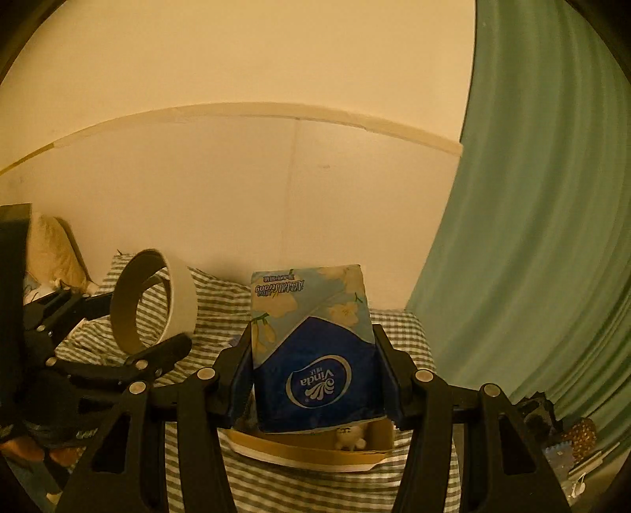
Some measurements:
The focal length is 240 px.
Question: Where along the depth axis is point 309,188, counting from the camera? Use cm. No need to be exact. Format: JSON
Answer: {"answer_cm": 45}

Question: Find the tissue pack and give the pixel. Format: JSON
Answer: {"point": [316, 347]}

Question: what depth is point 343,238 at
Use cm. No need to be exact. Format: JSON
Answer: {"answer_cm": 50}

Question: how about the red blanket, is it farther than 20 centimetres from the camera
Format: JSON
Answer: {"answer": null}

